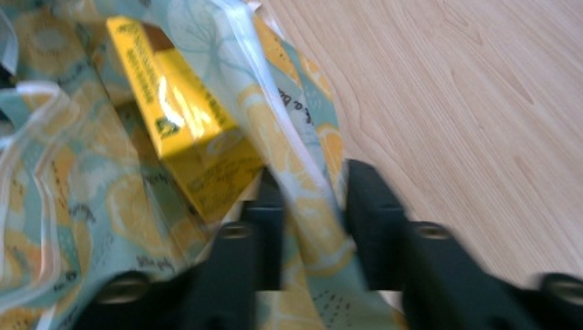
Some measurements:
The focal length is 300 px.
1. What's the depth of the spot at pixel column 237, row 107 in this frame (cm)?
about 8.0 centimetres
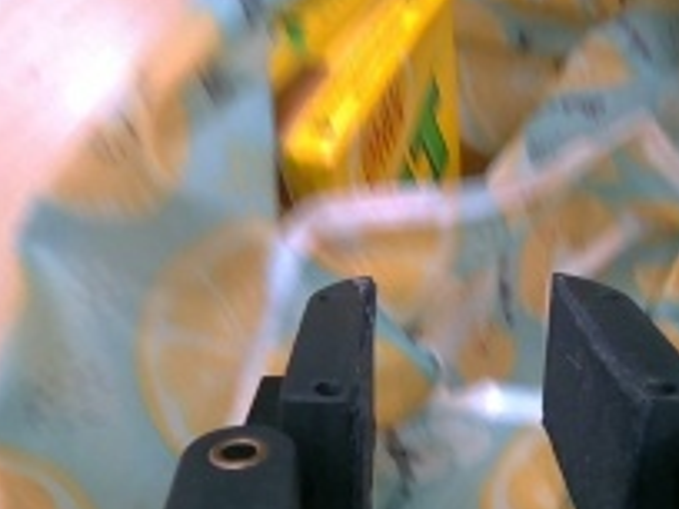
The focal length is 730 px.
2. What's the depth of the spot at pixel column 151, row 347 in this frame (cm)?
about 14.9 centimetres
